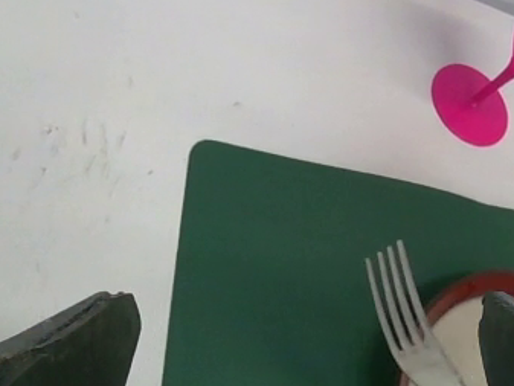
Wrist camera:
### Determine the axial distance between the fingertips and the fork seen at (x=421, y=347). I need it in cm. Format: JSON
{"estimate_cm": 4.4}

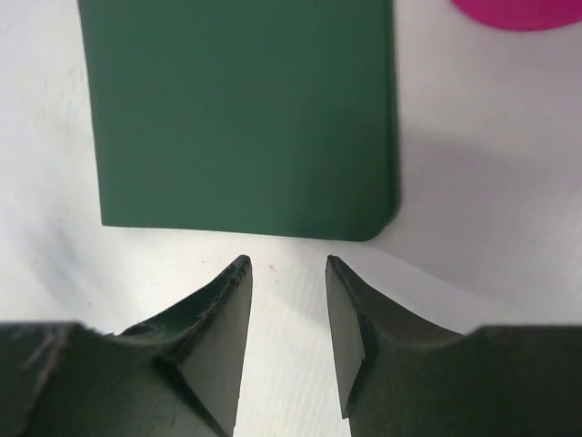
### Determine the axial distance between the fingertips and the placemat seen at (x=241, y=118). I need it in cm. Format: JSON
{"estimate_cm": 7.3}

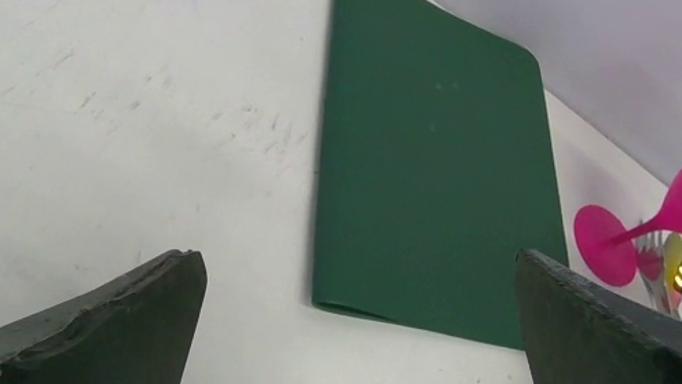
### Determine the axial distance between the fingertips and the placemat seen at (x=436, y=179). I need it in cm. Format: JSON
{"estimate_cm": 18.2}

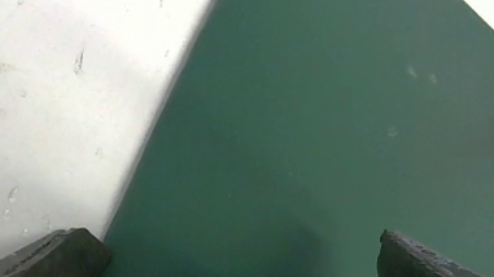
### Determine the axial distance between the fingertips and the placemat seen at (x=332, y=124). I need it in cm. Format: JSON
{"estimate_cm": 7.7}

